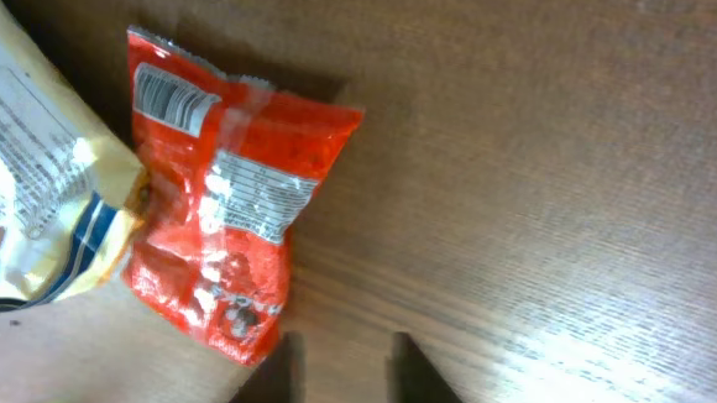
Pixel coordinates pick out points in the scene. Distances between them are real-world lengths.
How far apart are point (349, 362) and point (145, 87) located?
175mm

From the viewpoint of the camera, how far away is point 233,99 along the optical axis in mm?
158

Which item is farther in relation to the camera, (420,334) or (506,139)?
(420,334)

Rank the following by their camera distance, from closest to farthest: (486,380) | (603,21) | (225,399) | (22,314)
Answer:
(603,21) → (486,380) → (225,399) → (22,314)

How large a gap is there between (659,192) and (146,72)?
21.2 cm

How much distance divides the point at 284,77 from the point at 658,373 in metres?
0.215

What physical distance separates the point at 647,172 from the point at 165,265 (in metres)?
0.208

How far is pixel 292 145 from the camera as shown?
15.0 centimetres

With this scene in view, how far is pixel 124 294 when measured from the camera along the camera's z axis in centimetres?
25.6

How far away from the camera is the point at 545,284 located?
18.3cm

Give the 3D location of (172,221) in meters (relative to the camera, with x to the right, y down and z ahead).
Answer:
(-0.083, 0.009, 0.176)

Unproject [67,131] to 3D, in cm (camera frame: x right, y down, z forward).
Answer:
(-13.9, -3.3, 18.4)

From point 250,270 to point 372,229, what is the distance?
0.199 feet

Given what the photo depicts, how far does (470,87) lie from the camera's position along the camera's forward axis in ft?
0.533

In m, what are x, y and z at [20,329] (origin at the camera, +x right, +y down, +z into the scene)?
(-0.264, 0.100, 0.300)

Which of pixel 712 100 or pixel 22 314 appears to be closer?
pixel 712 100

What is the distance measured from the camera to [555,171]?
6.51 inches

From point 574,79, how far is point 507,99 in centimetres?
2.4

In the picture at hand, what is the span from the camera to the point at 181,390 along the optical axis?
0.274 meters

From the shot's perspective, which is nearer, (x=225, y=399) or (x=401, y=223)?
(x=401, y=223)

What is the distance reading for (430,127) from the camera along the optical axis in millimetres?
172

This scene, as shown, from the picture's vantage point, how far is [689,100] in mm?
146

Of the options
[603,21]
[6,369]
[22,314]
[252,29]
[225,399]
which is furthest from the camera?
[6,369]
